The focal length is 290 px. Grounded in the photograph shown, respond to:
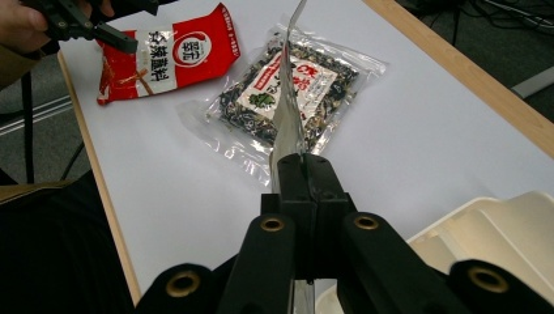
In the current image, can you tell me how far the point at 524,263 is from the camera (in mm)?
257

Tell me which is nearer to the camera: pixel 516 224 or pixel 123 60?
pixel 516 224

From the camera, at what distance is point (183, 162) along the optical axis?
36.5 centimetres

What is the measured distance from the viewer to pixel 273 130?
1.212 ft

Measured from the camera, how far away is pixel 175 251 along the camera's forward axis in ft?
1.026

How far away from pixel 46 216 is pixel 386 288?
470mm

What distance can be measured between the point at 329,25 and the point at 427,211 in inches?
13.39

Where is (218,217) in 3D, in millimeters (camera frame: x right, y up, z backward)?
(-67, -70, -330)

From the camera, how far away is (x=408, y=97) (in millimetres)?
411

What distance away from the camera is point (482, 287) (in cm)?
5.3

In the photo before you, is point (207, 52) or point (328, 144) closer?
point (328, 144)

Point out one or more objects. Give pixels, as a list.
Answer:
- pouch [285,131]

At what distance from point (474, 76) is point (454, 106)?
100 mm

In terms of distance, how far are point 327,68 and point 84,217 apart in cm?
40.7

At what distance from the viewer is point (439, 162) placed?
14.22 inches

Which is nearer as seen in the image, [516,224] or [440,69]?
[516,224]

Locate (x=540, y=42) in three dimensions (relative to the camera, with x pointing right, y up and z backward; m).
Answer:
(1.328, 0.577, -1.427)

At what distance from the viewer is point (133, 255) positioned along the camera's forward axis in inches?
12.28
